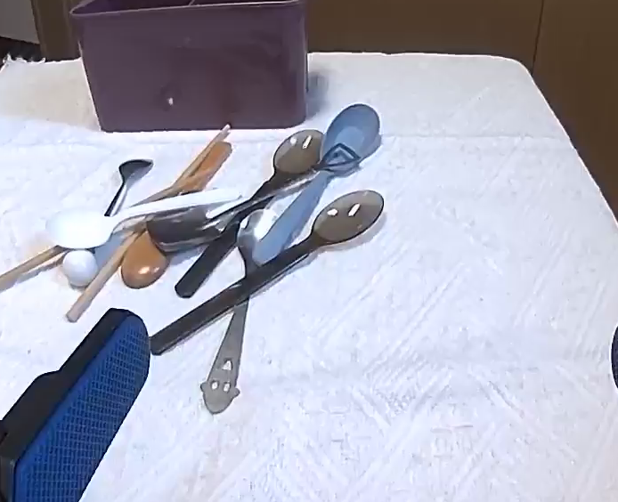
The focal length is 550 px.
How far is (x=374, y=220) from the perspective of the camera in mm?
329

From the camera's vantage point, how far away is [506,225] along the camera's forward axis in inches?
13.09

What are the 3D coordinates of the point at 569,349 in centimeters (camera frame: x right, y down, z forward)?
(13.2, 5.6, 26.0)

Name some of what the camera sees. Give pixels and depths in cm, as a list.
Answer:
- white cloth (422, 439): 23.3 cm
- dark purple utensil holder (199, 60): 38.9 cm
- blue-grey spoon (342, 154): 38.1 cm
- white spoon (88, 230): 31.7 cm
- metal spoon (235, 323): 28.7 cm

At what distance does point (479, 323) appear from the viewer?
0.912 feet

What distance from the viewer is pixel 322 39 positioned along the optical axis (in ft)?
3.060

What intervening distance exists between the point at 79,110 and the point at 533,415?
443mm

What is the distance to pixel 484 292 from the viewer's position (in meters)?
0.294

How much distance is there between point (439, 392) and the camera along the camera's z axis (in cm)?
24.9

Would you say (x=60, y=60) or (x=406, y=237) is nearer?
(x=406, y=237)

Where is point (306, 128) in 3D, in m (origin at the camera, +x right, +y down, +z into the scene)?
(-0.002, -0.091, 0.403)

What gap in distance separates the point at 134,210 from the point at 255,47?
15.0 cm

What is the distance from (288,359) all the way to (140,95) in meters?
0.258

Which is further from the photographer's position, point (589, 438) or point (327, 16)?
point (327, 16)

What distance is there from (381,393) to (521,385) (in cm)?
6.7

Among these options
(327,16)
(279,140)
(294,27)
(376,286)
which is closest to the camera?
(376,286)

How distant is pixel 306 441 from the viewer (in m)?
0.236

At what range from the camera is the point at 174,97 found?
0.412m
